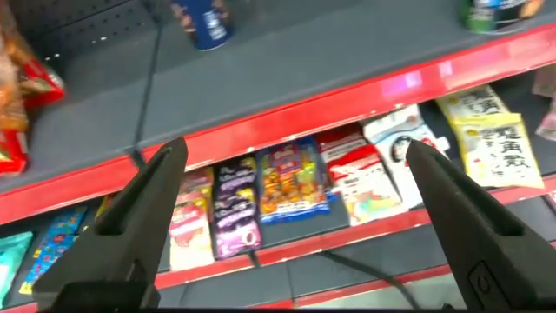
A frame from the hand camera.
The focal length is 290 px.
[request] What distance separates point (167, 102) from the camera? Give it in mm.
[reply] 367 millimeters.
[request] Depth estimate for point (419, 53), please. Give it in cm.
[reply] 28.9 centimeters.
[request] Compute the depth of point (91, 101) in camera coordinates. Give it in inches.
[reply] 16.9 inches.
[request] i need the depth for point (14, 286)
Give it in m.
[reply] 0.802 meters.
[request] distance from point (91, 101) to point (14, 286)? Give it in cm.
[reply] 73.6 centimeters.
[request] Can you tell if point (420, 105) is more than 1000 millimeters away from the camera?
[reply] No.
